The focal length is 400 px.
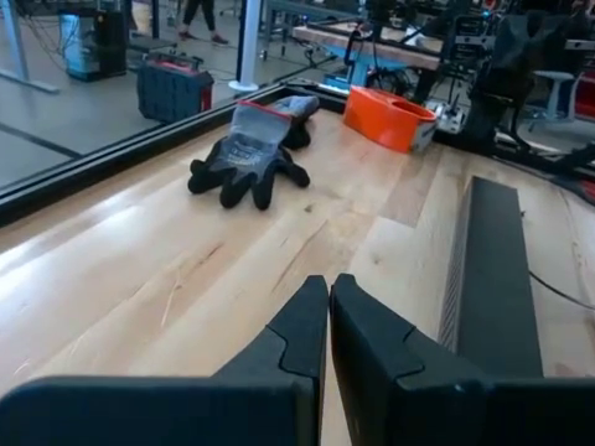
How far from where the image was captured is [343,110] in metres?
0.732

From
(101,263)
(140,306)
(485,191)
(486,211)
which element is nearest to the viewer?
(140,306)

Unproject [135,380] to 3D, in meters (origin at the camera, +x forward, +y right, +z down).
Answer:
(0.035, -0.014, 0.014)

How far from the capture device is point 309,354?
0.064m

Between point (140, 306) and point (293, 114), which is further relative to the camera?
point (293, 114)

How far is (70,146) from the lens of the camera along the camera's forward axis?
2378 millimetres

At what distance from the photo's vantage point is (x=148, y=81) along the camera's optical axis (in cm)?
302.1

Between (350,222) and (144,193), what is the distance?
0.713ft

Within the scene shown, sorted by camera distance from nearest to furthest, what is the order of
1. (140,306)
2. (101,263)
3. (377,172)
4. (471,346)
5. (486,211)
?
(471,346), (140,306), (101,263), (486,211), (377,172)

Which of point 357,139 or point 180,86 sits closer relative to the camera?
point 357,139

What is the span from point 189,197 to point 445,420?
40.2cm

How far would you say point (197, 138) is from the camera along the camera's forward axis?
0.559 m

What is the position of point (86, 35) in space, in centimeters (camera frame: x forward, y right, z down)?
(333.7, -178.6, -158.6)

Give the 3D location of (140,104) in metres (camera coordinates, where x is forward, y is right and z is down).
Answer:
(3.146, -1.241, -0.936)

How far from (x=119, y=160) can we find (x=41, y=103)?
3.042 metres

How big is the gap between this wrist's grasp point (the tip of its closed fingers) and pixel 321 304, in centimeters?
2.5

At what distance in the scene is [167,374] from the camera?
24.6 cm

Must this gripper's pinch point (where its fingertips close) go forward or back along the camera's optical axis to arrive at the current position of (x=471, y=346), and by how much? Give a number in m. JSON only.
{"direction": "forward", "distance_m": 0.147}

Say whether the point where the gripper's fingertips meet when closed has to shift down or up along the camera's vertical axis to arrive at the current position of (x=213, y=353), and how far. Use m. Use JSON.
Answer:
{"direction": "down", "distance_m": 0.067}

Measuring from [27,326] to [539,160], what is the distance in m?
0.705

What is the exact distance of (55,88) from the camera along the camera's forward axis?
3169 millimetres

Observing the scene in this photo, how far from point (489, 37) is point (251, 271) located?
446 mm

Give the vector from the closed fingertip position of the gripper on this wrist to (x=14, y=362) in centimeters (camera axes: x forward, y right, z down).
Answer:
(12.7, -18.0, 6.5)

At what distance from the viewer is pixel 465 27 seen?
52.8 centimetres

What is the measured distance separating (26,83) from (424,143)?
358.7 centimetres

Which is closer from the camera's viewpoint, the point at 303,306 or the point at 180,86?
the point at 303,306

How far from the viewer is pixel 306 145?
58.5 centimetres
